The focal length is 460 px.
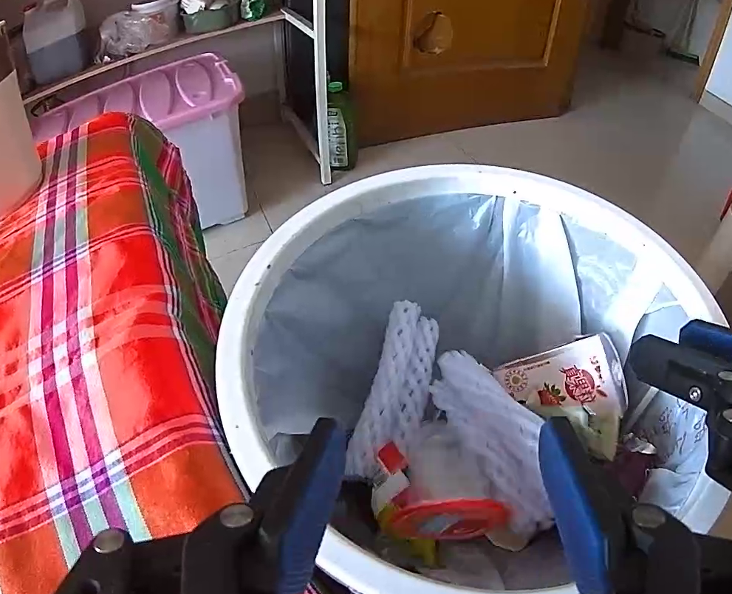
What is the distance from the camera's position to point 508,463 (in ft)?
0.615

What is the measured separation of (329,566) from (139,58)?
1.152 m

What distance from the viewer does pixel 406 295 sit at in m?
0.285

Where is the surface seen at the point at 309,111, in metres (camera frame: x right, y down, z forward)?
(-0.169, -0.508, 1.174)

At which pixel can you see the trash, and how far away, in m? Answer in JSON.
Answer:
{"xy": [454, 412], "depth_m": 0.227}

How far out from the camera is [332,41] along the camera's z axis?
103.4cm

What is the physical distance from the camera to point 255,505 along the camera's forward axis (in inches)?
3.19

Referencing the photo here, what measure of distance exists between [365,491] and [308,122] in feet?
3.743

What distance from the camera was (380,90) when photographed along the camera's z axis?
1118 millimetres

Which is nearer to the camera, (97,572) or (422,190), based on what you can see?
(97,572)

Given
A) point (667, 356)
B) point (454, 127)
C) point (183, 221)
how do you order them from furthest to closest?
point (454, 127) → point (183, 221) → point (667, 356)

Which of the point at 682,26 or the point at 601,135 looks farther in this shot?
the point at 682,26

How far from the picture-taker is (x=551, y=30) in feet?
3.730

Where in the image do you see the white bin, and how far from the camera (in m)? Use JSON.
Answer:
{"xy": [269, 275], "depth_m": 0.211}

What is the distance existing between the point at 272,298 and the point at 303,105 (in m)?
1.124

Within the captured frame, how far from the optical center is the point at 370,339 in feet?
0.938

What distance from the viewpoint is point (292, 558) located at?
0.236ft

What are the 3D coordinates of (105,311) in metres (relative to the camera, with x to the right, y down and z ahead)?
(-0.128, 0.006, 0.196)

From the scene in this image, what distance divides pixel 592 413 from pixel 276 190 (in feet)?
3.333
